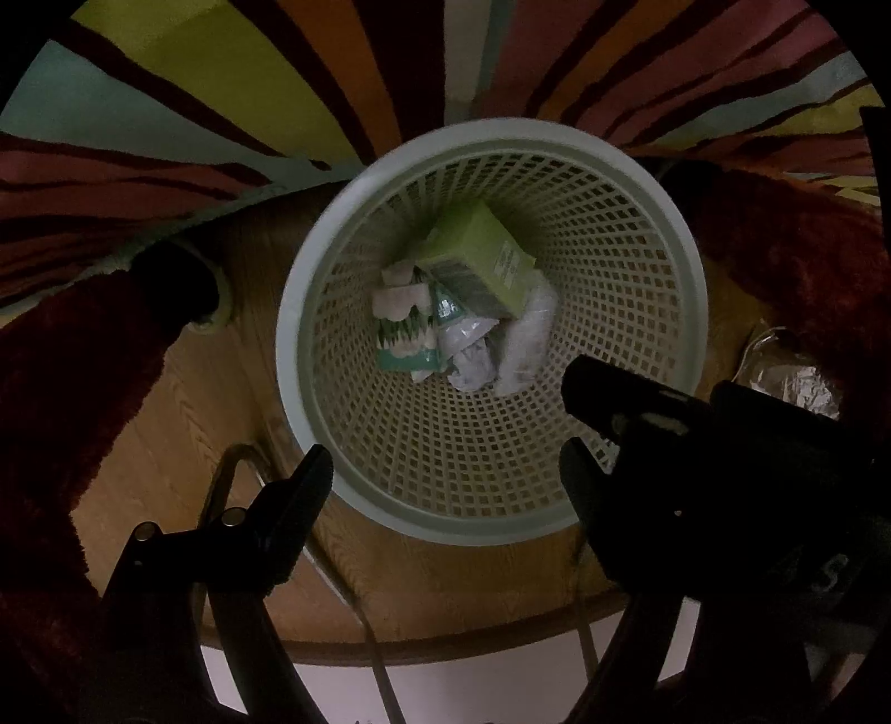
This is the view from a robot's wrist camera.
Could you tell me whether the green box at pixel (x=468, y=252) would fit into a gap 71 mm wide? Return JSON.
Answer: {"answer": false}
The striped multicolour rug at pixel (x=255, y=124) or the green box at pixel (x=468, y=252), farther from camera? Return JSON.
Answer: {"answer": "green box"}
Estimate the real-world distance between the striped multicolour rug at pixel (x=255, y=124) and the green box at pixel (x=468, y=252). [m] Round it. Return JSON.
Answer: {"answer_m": 0.16}
